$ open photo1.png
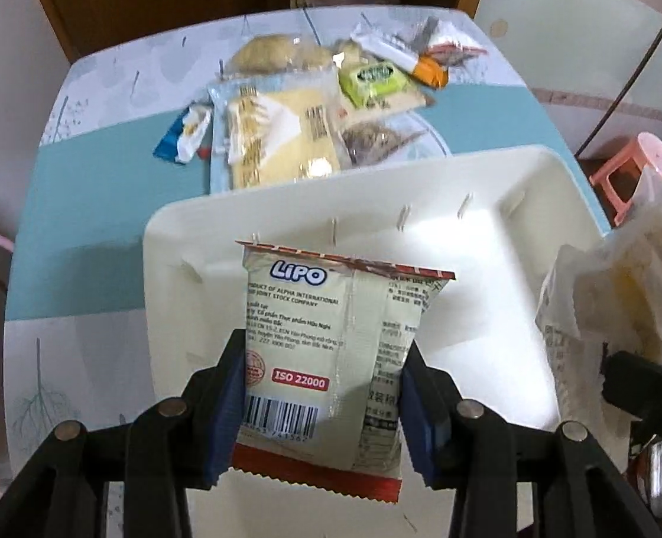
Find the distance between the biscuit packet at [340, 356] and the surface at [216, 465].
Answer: 4.7cm
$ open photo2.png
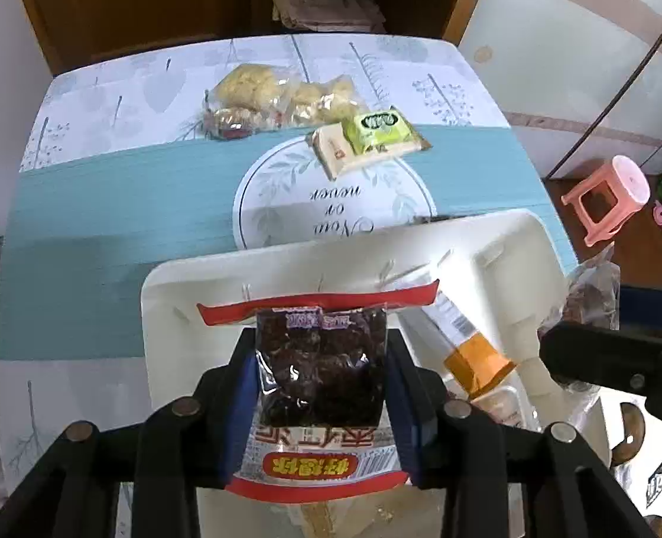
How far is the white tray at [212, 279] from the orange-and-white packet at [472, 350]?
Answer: Close to 20.3cm.
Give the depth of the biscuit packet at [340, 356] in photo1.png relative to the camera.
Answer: Approximately 10.2cm.
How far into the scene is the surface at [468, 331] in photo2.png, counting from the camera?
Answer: Around 27.8cm.
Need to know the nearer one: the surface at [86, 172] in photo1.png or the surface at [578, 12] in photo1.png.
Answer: The surface at [86, 172] in photo1.png is in front.
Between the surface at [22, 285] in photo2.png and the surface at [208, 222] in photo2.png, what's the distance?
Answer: My estimate is 21.6cm.
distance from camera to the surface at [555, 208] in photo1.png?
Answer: The surface at [555, 208] in photo1.png sits about 26.1cm away.
